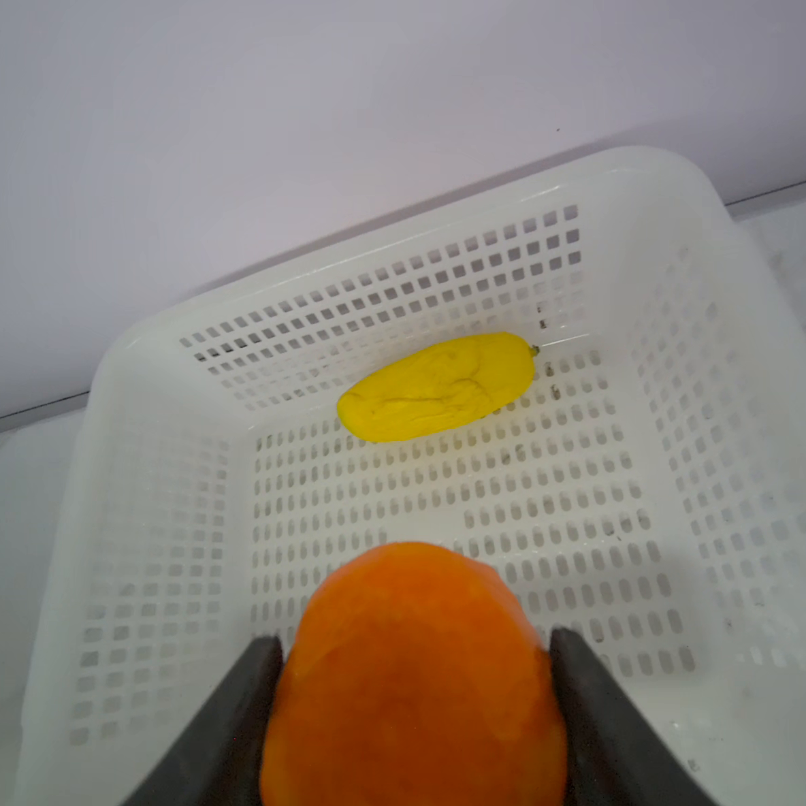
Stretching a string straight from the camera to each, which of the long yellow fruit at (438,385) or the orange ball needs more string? the long yellow fruit
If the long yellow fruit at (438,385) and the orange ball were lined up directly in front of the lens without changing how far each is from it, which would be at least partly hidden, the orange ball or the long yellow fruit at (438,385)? the long yellow fruit
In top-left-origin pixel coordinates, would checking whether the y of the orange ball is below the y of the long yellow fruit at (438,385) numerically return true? no
